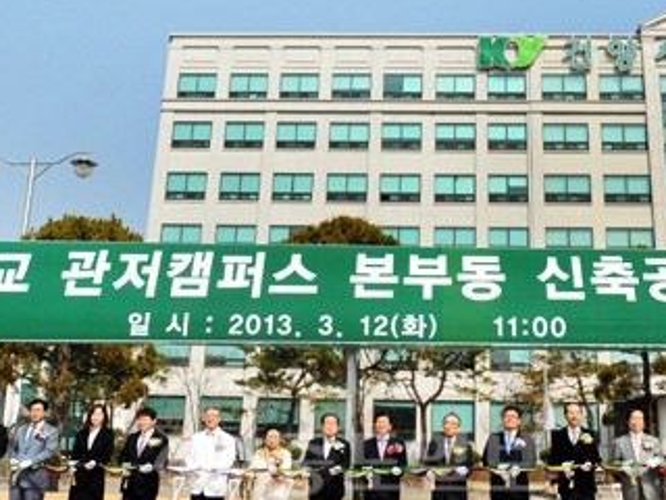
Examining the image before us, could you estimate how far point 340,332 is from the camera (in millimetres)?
9482

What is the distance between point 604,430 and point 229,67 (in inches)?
961

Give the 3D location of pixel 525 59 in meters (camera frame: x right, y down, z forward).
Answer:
(9.23, -9.11, 37.13)

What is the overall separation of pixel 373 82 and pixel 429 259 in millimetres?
29184

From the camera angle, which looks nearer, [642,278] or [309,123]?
[642,278]

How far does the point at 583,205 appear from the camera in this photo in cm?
3517

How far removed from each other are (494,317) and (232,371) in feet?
84.0

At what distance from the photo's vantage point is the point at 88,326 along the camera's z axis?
31.9ft

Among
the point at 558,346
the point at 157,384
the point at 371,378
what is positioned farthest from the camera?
the point at 157,384

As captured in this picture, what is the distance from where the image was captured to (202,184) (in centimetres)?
3681

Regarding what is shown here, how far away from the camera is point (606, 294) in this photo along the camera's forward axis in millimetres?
9562

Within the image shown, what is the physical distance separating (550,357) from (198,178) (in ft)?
60.0

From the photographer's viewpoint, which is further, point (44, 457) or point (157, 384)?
point (157, 384)

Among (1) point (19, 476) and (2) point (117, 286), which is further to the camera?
(2) point (117, 286)

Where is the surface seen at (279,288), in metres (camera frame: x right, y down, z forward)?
(-0.66, 0.48, 9.72)

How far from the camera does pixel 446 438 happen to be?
826cm

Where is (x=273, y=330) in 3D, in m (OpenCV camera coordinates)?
(-0.72, 0.98, 9.51)

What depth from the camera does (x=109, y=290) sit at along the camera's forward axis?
9.87m

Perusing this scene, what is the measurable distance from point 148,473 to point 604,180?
3119 centimetres

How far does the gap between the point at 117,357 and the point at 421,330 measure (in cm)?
1566

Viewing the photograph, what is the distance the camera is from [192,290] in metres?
9.83

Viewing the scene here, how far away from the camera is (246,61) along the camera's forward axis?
3868 cm

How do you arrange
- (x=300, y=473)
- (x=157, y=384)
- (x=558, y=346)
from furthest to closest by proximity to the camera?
1. (x=157, y=384)
2. (x=558, y=346)
3. (x=300, y=473)
